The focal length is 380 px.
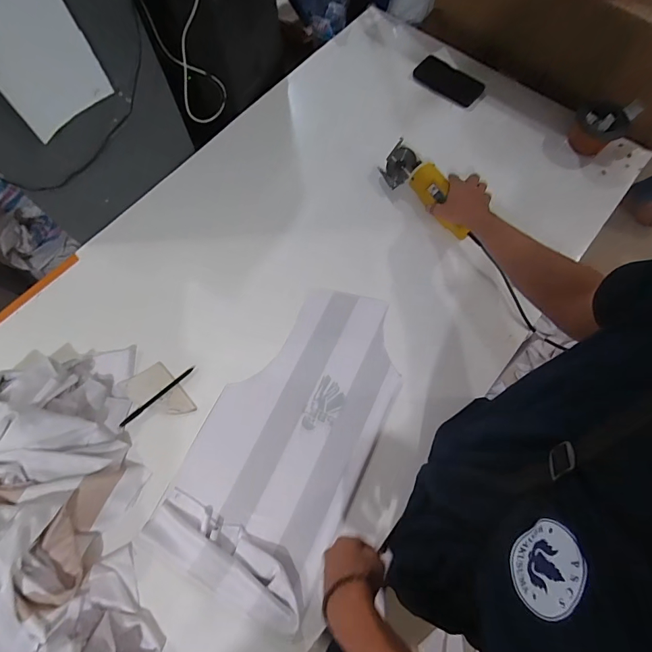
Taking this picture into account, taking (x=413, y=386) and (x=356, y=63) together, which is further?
(x=356, y=63)

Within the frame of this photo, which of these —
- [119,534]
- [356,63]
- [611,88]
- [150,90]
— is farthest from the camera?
[356,63]

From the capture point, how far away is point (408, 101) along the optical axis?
904mm

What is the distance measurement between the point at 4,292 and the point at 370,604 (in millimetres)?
1527

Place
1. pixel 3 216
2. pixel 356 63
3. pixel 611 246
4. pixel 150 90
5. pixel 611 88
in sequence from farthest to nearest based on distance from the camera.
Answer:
pixel 611 246, pixel 3 216, pixel 356 63, pixel 611 88, pixel 150 90

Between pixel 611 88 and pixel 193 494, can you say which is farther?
pixel 611 88

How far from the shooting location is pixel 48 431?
0.567m

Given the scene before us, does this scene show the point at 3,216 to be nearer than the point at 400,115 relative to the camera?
No

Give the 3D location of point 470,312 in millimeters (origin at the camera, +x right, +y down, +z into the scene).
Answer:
(268, -25, 703)

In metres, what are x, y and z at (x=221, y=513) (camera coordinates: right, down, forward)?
(-0.165, 0.296, 0.593)

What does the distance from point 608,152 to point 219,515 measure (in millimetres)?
1052

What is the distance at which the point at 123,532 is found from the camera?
57.9cm

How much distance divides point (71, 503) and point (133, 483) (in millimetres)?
83

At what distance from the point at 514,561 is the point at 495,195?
2.724ft

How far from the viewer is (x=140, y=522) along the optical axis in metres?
0.583

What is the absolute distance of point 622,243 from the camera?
1.680 m

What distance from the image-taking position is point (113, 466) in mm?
599

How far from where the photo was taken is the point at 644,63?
75.9 centimetres

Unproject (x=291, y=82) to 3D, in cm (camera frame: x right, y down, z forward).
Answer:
(-8.3, -57.9, 89.8)

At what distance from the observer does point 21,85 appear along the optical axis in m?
0.518

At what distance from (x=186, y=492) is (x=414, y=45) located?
1127mm

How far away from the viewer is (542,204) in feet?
2.849

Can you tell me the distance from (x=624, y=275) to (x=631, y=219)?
5.207 feet
